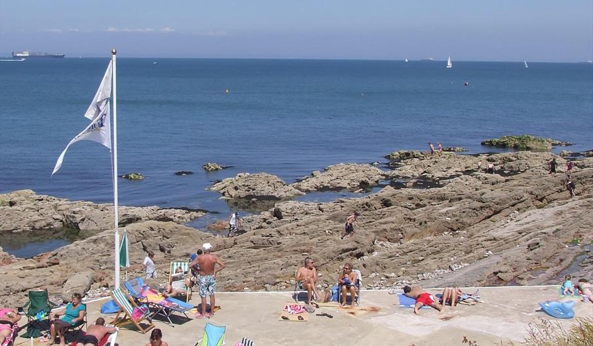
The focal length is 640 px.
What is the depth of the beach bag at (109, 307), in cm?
1281.2
